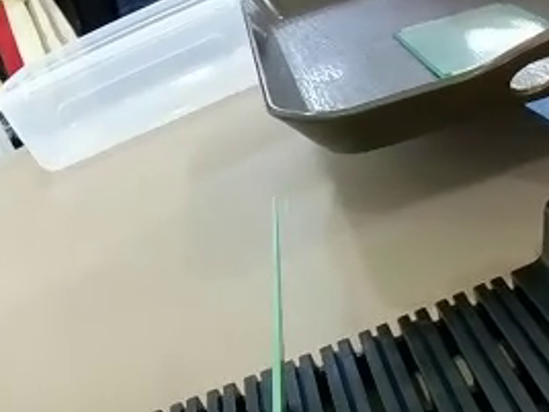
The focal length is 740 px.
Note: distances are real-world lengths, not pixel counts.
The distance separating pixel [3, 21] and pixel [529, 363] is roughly 2.029 m.
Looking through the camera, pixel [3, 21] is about 1.973 m away.
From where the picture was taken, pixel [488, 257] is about 0.312 m away.
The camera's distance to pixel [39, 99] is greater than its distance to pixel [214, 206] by 0.222 m.
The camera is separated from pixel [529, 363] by 0.228 m.
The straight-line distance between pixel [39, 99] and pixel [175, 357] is 0.461 m.
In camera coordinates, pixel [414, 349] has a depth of 0.257 m.
